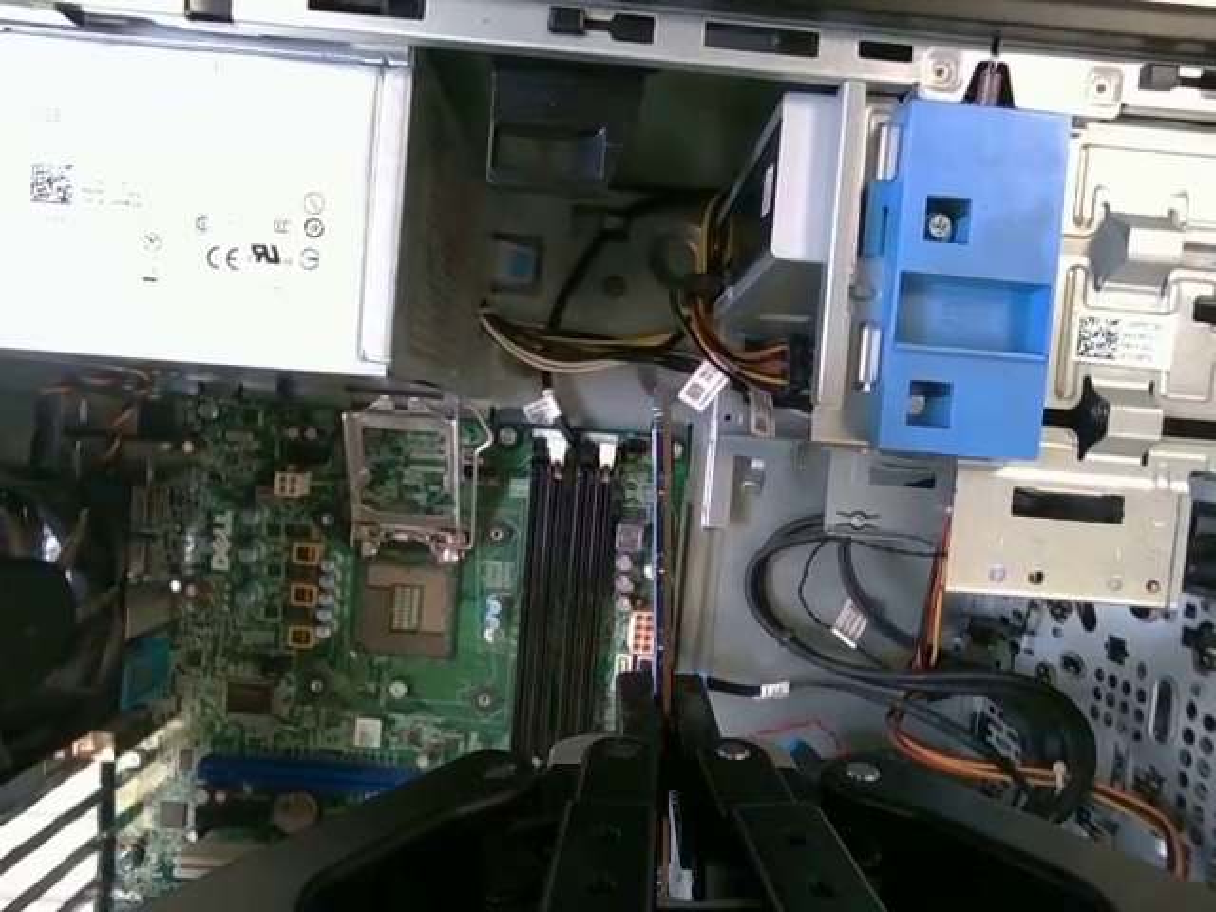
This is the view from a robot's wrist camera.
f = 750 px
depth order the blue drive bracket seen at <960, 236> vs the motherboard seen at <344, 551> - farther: the motherboard
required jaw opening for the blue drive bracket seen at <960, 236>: 0.04m
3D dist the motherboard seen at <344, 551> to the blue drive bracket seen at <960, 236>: 0.27m
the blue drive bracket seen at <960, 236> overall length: 0.08m
